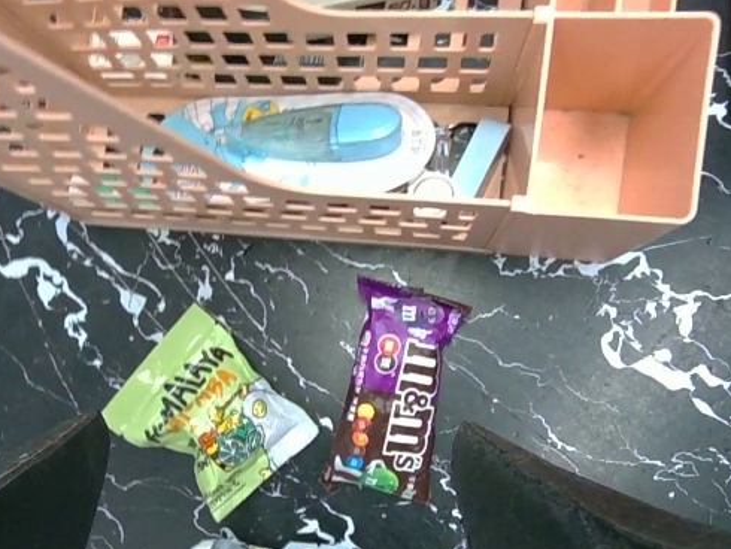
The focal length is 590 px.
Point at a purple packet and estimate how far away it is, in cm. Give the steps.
Pixel: (385, 434)
Edges: (378, 489), (414, 290)
Span in the image = √((414 − 378)² + (489 − 290)²) = 202 px
Actual span ≈ 11.0 cm
Depth = focal length × actual span / span in the image = 590 × 11.0 / 202 = 32.1 cm
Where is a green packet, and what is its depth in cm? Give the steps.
Pixel: (196, 399)
Edges: (146, 358), (266, 478)
Span in the image = √((266 − 146)² + (478 − 358)²) = 170 px
Actual span ≈ 10.0 cm
Depth = focal length × actual span / span in the image = 590 × 10.0 / 170 = 34.7 cm
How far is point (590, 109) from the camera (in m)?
0.312
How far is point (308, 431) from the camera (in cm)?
33.9
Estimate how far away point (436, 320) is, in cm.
31.0
